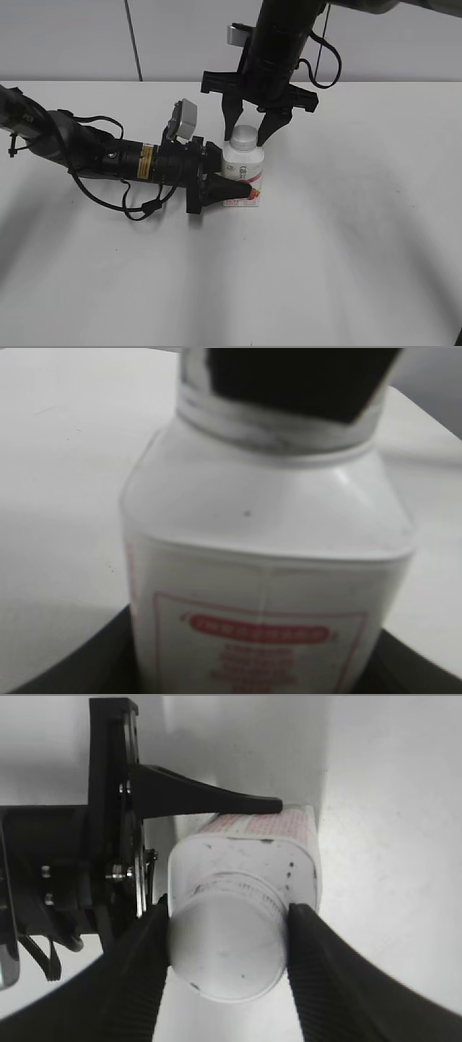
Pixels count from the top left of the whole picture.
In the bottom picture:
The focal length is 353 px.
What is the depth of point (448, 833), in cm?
19.2
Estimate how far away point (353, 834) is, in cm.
20.4
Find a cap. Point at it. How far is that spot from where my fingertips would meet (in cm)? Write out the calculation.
Where the fingertips would meet: pixel (229, 930), depth ≈ 12.1 cm
Cap: pixel (226, 940), depth ≈ 10.4 cm
Forward = object depth - fingertip depth = 10.4 - 12.1 = -1.7 cm
Right of the fingertips ≈ -0.1 cm
Down from the fingertips ≈ -0.1 cm
Total distance = √(forward² + right² + down²) = √((-1.7)² + (-0.1)² + (-0.1)²) = 1.7 cm
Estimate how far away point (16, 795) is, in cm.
24.1
